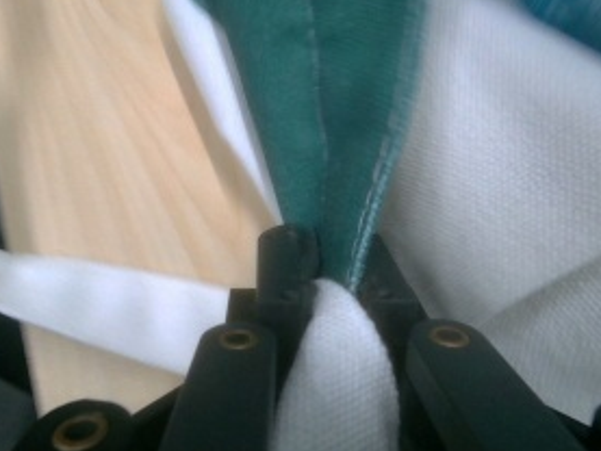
**Which is the far one, the point at (176, 150) or the point at (547, 146)?**
the point at (176, 150)

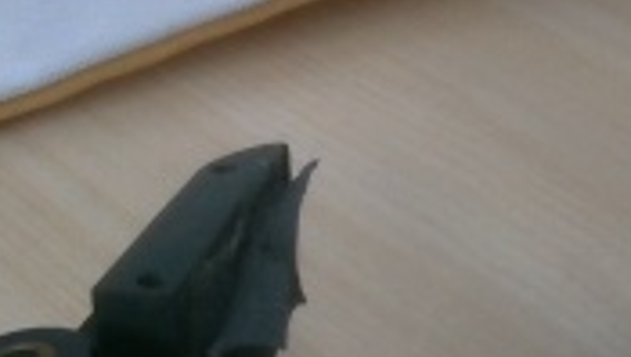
**Which is the far one, the point at (582, 322) or the point at (16, 189)?**
the point at (16, 189)

